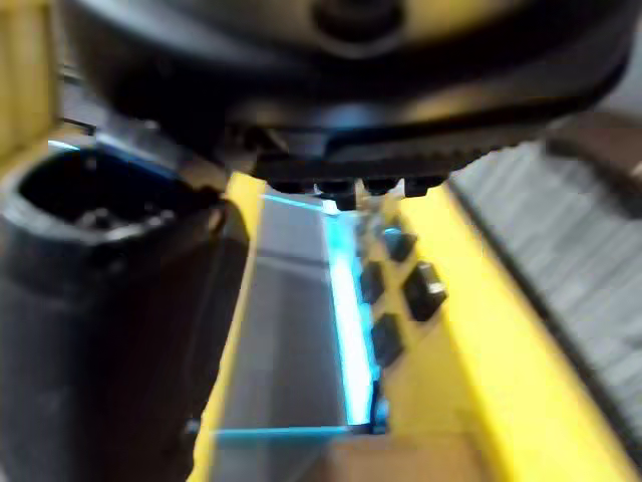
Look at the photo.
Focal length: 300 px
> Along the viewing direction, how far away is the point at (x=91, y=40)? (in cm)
The range from the camera to the point at (x=91, y=40) is 4.3 centimetres.
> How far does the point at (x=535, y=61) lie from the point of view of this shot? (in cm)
The range from the camera to the point at (x=535, y=61) is 4.6 centimetres.
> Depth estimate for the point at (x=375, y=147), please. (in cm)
The estimated depth of the point at (x=375, y=147) from the camera is 6.1 centimetres.
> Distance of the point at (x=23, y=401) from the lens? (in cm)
The point at (x=23, y=401) sits 4.4 centimetres from the camera.
